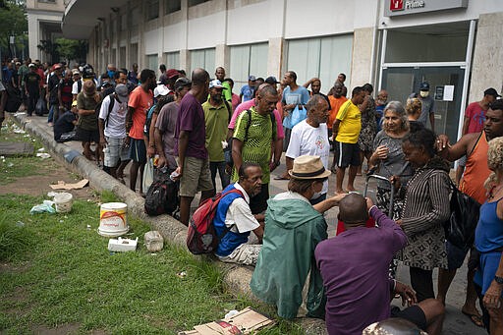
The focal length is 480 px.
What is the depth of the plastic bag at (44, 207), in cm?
640.4
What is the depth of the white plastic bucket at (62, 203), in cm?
640.6
